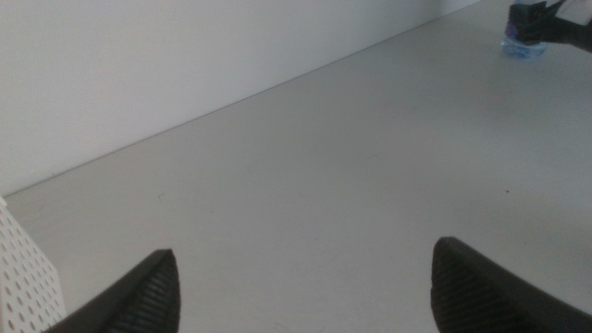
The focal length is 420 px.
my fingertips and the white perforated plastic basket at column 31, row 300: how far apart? The distance separating the white perforated plastic basket from the fingertips is 353 millimetres.
